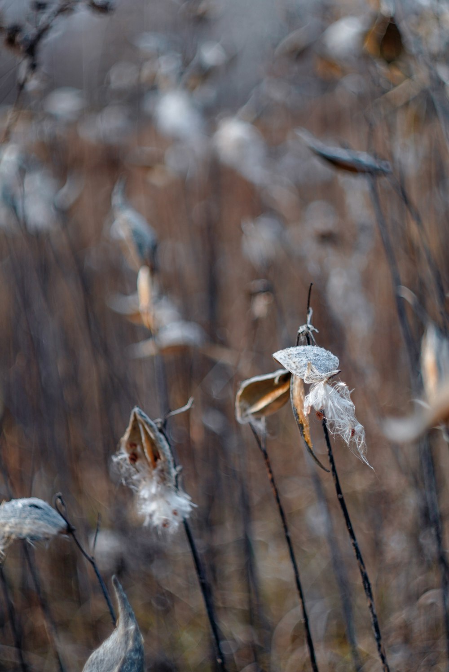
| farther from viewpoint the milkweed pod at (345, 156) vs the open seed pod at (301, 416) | The milkweed pod. |
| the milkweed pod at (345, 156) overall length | 0.104 m. |
